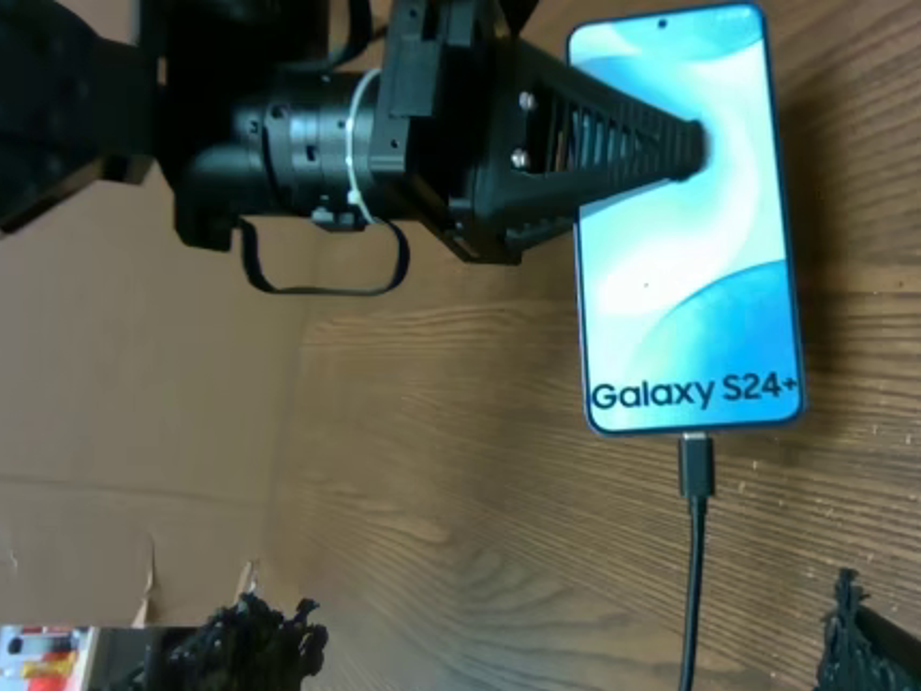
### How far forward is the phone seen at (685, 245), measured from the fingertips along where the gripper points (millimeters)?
171 mm

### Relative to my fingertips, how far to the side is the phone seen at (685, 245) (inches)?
1.6 in to the right

